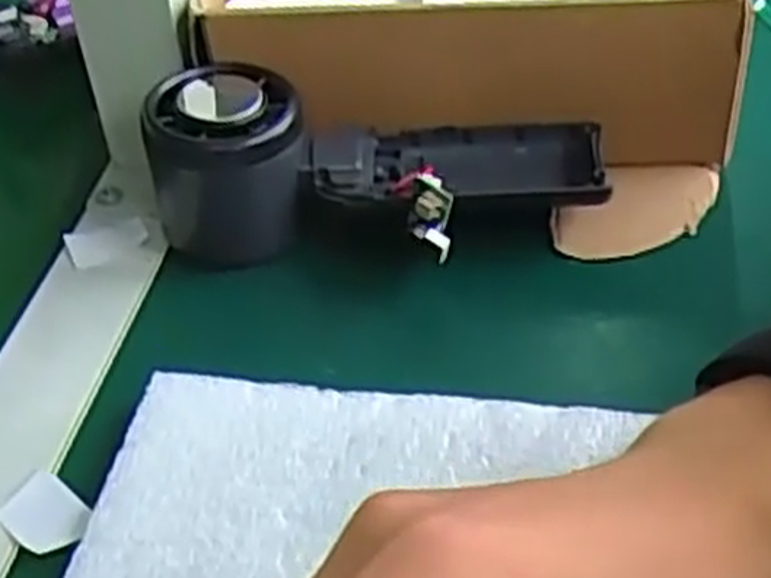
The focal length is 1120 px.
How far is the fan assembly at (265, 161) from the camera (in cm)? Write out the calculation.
Endpoints: (149, 164), (604, 164)
Real span ≈ 16.3 cm
Span in the image = 604 - 149 = 455 px
Distance from the camera = focal length * real span / span in the image = 1120 * 16.3 / 455 = 40.1 cm
